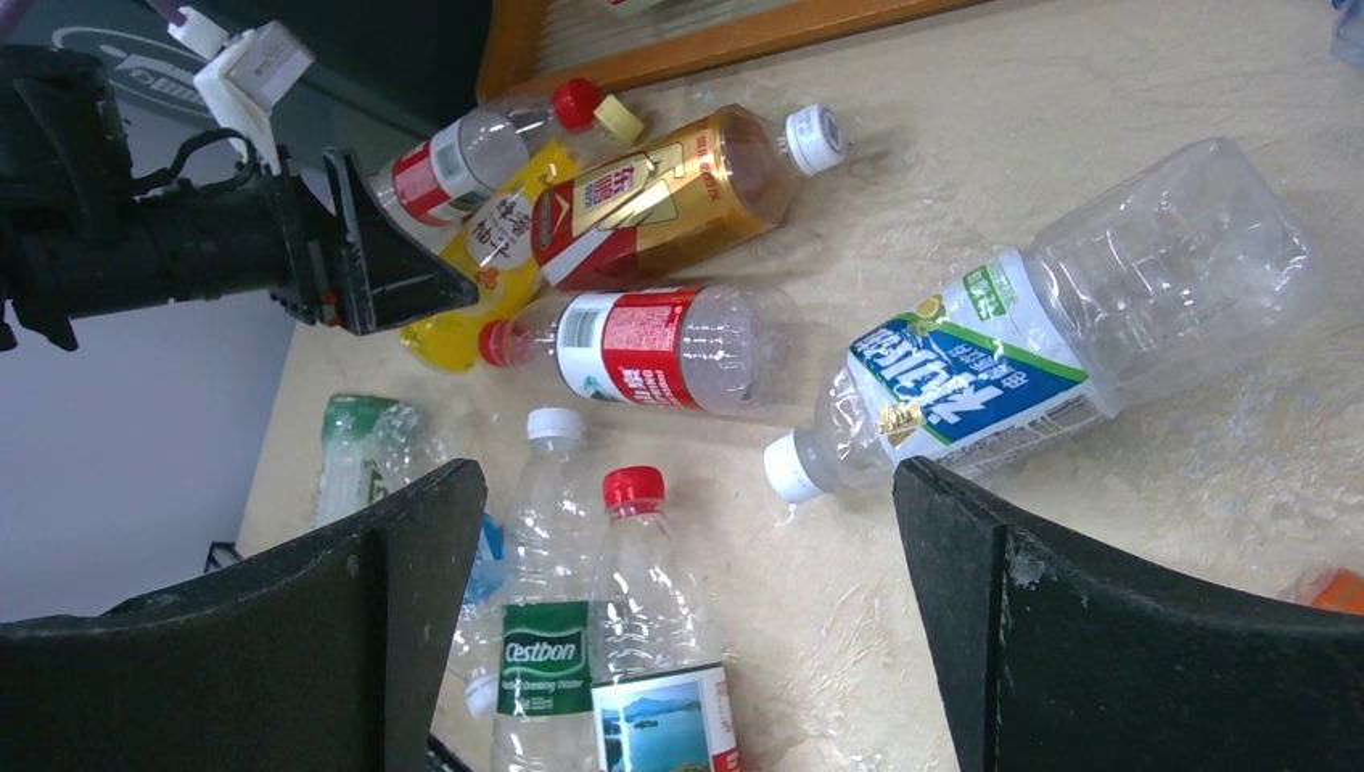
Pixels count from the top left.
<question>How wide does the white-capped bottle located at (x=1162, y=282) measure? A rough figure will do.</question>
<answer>6 centimetres</answer>
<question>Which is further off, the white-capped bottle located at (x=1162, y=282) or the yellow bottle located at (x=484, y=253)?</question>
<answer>the yellow bottle</answer>
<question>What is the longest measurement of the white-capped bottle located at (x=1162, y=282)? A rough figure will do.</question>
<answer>19 centimetres</answer>
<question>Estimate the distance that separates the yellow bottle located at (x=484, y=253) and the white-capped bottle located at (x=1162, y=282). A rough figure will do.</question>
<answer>37 centimetres</answer>
